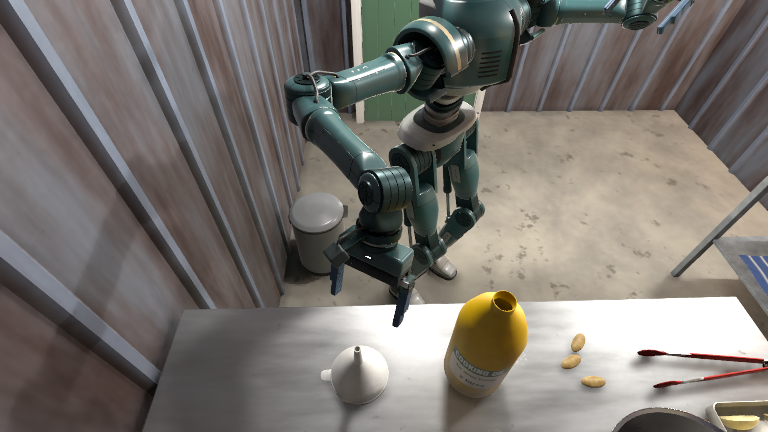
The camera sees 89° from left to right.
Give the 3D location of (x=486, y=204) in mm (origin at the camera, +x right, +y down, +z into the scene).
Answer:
(612, -69, 2338)

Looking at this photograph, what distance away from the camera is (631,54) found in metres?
2.685

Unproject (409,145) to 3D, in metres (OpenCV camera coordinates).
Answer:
(0.079, -0.218, 1.212)

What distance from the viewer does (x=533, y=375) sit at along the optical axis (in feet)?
2.571

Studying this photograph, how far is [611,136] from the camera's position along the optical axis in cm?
280.0

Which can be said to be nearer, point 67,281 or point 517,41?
point 67,281

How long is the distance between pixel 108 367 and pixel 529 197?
2.218m

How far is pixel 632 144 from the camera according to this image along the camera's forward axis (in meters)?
2.741

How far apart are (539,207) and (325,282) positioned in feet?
4.357

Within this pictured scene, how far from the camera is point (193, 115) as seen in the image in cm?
99.7

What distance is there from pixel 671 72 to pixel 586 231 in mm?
1554

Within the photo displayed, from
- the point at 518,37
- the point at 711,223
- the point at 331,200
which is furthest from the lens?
the point at 711,223

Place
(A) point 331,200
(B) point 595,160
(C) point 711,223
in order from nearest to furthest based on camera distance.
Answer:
(A) point 331,200 < (C) point 711,223 < (B) point 595,160

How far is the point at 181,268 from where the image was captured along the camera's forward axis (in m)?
0.894

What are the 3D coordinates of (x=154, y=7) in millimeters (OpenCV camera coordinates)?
(-483, -438, 823)

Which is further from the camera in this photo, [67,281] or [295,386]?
[295,386]

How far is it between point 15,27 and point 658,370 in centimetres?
119.5

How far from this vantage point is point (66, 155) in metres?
0.578

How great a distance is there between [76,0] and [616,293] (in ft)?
7.310

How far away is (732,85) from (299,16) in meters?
2.817

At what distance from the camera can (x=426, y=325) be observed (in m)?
0.852

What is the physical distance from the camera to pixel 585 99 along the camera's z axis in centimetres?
293.9

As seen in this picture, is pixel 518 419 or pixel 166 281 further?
pixel 166 281
